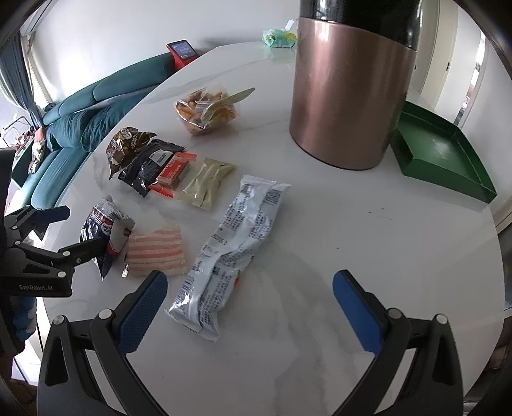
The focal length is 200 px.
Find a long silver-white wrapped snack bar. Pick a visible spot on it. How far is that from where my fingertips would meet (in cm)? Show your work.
Where the fingertips would meet: pixel (252, 268), depth ≈ 12.9 cm
Long silver-white wrapped snack bar: pixel (230, 250), depth ≈ 15.6 cm
Ahead = object depth - fingertip depth = 15.6 - 12.9 = 2.7 cm
Right of the fingertips ≈ -1.7 cm
Down from the fingertips ≈ -0.8 cm
Total distance = √(ahead² + right² + down²) = √(2.7² + (-1.7)² + (-0.8)²) = 3.3 cm
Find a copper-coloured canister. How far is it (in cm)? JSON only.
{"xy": [349, 96], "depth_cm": 14.4}
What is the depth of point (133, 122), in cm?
32.2
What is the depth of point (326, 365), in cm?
11.5
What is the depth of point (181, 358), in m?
0.126
